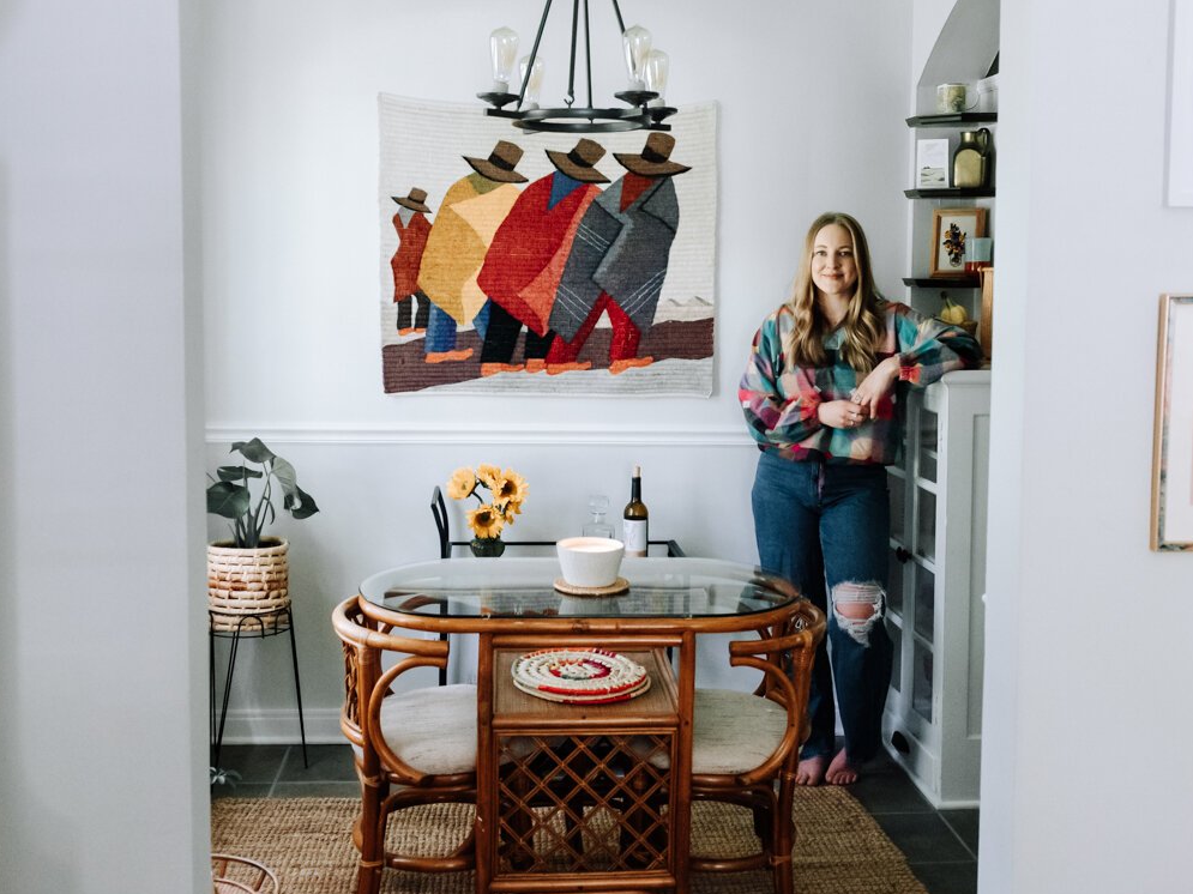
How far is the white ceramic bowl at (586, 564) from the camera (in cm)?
290.8
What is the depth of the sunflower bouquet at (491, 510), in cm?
373.0
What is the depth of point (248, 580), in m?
3.711
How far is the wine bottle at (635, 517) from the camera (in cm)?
379.3
